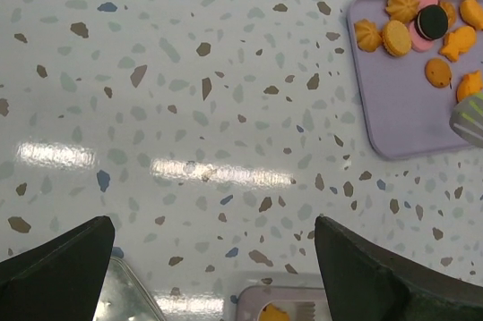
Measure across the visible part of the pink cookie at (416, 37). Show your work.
Real size: about 3.9 cm
Edges: (409, 30), (428, 50)
Apparent size = sqrt((428 - 409)^2 + (50 - 30)^2) = 28 px
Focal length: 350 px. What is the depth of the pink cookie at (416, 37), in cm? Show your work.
Depth = focal length * real size / apparent size = 350 * 3.9 / 28 = 48.8 cm
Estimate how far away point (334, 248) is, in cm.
12.2
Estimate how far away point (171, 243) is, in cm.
36.2
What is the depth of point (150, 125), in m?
0.369
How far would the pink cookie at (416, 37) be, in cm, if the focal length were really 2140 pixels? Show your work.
Depth = focal length * real size / apparent size = 2140 * 3.9 / 28 = 298.1 cm
